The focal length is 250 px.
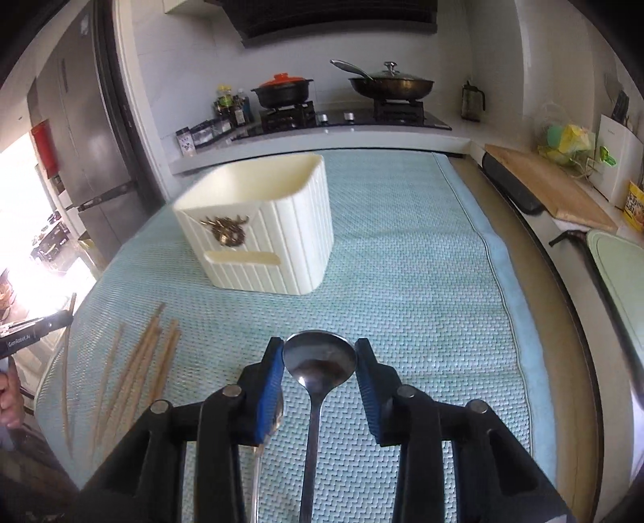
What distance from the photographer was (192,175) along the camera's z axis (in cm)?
79.5

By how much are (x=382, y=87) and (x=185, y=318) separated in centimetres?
85.1

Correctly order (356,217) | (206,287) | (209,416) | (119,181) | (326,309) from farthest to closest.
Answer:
(119,181), (356,217), (206,287), (326,309), (209,416)

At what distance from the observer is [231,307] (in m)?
0.29

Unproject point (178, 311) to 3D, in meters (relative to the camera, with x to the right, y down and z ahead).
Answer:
(-0.190, 0.045, 0.299)

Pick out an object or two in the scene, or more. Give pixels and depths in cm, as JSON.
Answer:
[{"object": "black hob", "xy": [346, 119], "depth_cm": 68.9}]

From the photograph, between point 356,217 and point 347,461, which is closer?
point 347,461

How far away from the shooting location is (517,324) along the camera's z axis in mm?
212

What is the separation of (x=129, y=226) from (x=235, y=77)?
945mm

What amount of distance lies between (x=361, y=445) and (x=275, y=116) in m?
1.02

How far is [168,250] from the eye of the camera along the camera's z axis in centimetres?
41.2

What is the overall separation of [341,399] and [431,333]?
113 millimetres

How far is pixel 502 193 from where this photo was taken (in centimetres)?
40.2

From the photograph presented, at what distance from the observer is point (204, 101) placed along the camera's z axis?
0.85 m

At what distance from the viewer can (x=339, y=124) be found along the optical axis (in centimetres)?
67.5

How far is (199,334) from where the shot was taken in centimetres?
26.7

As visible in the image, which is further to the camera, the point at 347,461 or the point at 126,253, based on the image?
the point at 126,253

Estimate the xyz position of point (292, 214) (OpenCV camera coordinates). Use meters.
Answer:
(-0.023, -0.057, 0.212)
